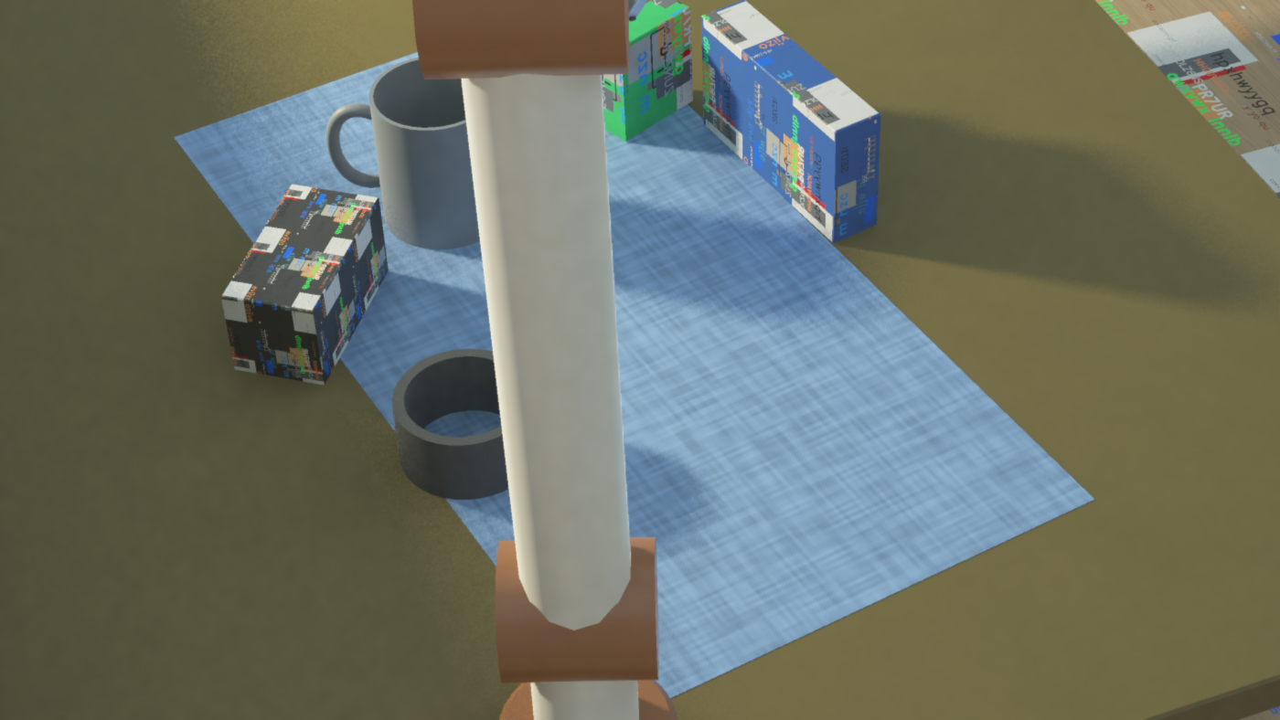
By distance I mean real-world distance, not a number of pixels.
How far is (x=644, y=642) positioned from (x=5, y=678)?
426mm

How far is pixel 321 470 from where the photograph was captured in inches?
64.51

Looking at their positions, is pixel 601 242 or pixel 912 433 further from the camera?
pixel 912 433

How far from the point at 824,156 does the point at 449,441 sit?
0.355 m

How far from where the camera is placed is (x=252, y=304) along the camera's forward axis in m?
1.666

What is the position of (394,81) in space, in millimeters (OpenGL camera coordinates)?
(-174, 197, -1794)

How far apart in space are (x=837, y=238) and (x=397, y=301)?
312 mm

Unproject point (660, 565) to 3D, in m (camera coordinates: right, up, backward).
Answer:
(0.013, -0.127, -1.565)

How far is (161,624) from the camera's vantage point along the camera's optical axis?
154.3 cm

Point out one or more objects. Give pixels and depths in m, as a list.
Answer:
- mug (416, 157): 1.749 m

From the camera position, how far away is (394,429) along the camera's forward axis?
1664 millimetres

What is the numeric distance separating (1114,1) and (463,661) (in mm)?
2004

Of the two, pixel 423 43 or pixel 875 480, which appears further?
pixel 875 480

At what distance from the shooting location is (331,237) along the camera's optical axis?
1.711m

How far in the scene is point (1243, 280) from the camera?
1.747 metres

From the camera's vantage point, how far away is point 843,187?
1.762 m

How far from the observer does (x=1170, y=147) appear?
186.2 centimetres

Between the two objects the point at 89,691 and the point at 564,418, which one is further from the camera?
the point at 89,691
